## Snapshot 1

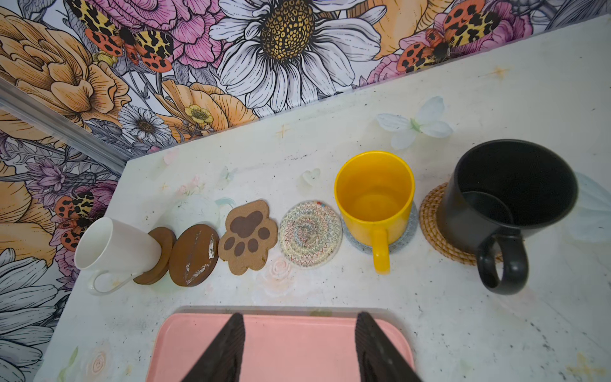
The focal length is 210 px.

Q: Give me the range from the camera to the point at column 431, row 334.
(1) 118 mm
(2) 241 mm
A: 2
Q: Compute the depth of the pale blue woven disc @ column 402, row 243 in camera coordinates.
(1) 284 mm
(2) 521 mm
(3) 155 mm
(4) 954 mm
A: 1
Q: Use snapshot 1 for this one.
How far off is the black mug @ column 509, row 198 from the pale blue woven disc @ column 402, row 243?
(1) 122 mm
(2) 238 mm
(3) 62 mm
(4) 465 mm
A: 1
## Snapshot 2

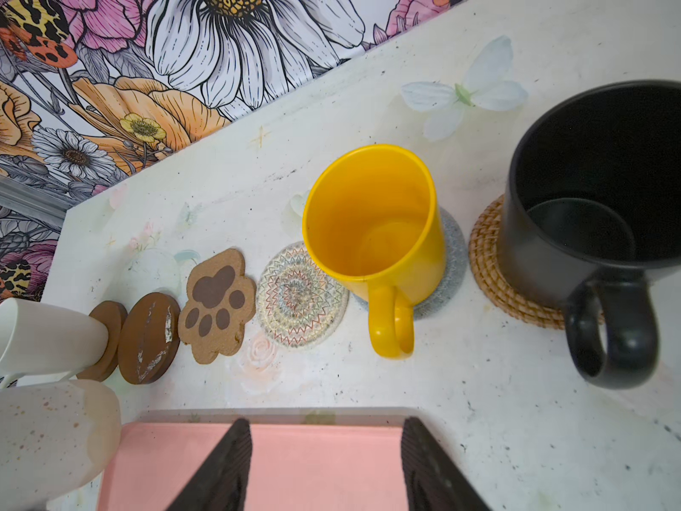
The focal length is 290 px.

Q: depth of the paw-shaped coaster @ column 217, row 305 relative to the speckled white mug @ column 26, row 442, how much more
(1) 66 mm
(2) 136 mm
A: 2
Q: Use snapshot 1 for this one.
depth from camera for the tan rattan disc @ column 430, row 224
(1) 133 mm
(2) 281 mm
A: 2
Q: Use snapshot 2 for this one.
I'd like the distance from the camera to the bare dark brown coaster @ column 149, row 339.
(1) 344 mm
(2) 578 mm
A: 1
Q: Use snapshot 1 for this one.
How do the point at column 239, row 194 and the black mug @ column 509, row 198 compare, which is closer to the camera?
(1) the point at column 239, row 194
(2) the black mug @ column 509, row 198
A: 2
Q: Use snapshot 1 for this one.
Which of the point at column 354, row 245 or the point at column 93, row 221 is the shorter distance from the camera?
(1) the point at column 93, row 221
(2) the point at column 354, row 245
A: 2
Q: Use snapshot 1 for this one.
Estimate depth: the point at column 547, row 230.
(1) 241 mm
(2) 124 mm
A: 1
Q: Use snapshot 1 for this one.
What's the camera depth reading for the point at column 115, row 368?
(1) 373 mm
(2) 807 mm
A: 1
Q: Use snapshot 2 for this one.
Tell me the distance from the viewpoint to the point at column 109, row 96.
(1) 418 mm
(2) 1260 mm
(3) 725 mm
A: 1
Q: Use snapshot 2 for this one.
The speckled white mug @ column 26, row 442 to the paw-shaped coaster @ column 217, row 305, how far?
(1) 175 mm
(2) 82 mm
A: 1
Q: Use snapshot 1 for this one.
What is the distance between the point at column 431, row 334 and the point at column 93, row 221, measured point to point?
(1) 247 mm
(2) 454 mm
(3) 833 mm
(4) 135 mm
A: 3
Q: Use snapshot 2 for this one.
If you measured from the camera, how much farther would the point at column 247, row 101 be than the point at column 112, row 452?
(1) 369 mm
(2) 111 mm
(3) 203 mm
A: 3
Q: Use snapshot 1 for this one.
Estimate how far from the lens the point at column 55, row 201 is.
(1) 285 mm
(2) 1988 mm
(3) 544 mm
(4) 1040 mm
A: 3
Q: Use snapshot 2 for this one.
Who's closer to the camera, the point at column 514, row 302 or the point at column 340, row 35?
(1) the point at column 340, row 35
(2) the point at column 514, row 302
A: 2
